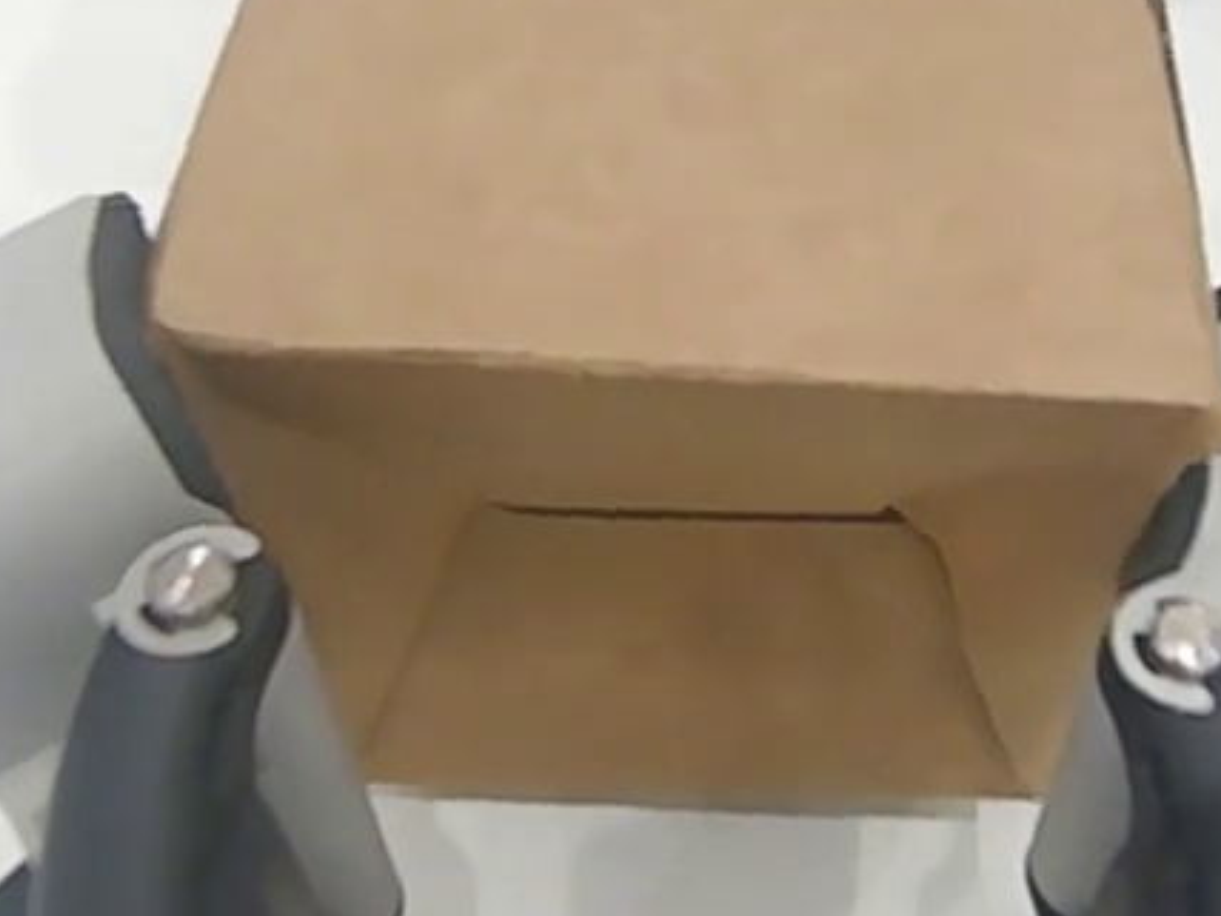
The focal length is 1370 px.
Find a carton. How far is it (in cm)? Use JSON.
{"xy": [683, 87], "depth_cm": 11.0}
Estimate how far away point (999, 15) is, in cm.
11.7
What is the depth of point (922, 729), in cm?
14.5
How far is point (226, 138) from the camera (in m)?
0.106
